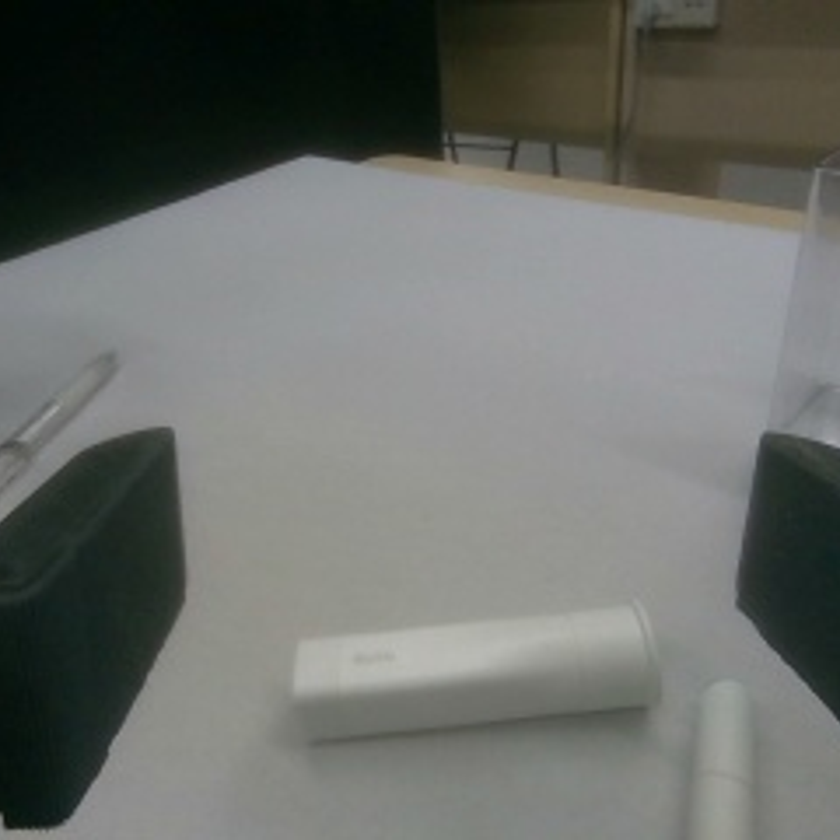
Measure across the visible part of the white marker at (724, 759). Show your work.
True size ≈ 1.2 cm
Opposite edges: (694, 759), (750, 759)
Apparent size = 750 - 694 = 56 px
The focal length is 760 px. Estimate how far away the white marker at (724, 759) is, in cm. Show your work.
Distance from the camera = focal length * true size / apparent size = 760 * 1.2 / 56 = 16.3 cm
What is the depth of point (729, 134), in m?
1.662
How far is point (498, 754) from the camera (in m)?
0.187
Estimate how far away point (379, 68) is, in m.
1.359
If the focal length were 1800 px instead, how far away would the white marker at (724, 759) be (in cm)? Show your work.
Distance from the camera = focal length * true size / apparent size = 1800 * 1.2 / 56 = 38.6 cm
